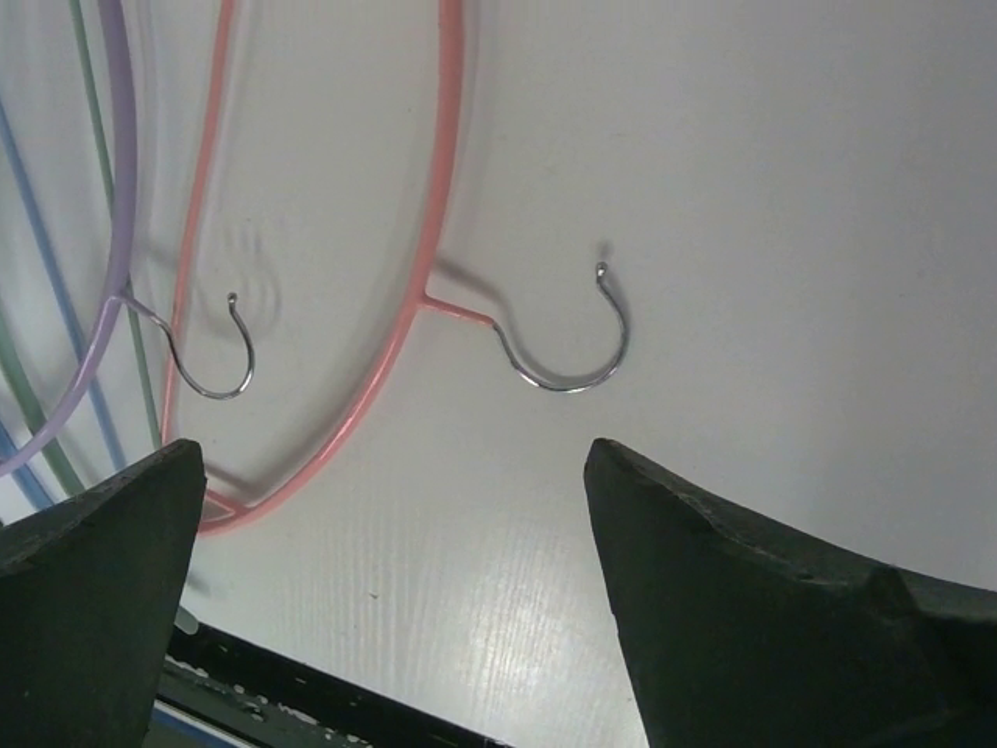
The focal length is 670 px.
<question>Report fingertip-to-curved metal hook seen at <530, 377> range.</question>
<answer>13.7 centimetres</answer>
